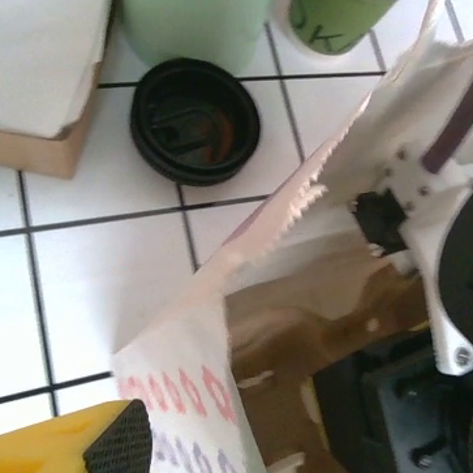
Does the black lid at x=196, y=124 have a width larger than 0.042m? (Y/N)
Y
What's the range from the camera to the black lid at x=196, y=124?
0.365m
